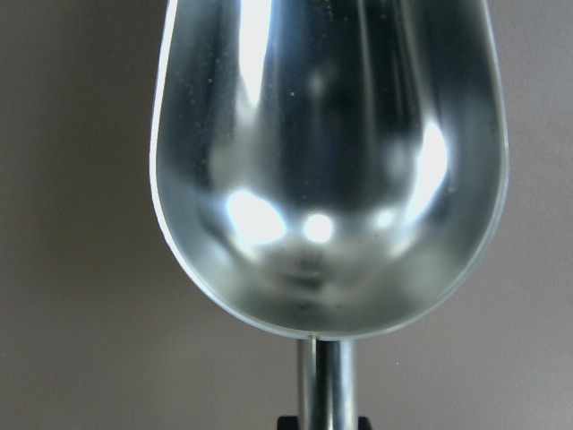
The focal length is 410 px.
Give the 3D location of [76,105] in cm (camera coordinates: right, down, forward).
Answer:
(-8.6, -4.4, 16.9)

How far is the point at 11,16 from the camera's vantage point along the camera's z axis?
0.522 ft

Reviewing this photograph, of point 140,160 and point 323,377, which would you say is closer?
point 323,377

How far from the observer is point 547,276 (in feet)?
0.648

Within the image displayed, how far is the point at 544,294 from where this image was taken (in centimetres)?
20.0

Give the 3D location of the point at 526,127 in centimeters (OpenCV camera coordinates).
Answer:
(10.2, -3.7, 17.6)

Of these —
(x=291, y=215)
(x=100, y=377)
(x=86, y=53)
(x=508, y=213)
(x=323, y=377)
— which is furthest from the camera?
(x=100, y=377)

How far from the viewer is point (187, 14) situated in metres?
0.134

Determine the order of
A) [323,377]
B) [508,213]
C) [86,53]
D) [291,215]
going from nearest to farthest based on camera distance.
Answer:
[323,377]
[291,215]
[86,53]
[508,213]

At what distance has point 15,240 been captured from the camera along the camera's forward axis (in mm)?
186

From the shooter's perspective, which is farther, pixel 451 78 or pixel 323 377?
pixel 451 78

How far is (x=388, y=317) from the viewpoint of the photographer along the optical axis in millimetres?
128

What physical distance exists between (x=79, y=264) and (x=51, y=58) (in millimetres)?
89

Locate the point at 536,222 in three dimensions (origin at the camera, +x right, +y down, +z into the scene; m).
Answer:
(0.114, 0.004, 0.189)

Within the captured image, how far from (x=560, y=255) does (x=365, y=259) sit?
0.119 m

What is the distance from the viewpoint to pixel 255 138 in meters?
0.138

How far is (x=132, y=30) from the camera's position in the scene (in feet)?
0.530

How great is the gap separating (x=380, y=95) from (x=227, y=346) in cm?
13.8

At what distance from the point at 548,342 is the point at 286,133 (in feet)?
0.574

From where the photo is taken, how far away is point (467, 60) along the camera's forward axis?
0.487ft

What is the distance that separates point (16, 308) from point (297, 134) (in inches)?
6.31

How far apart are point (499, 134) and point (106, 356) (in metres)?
0.204
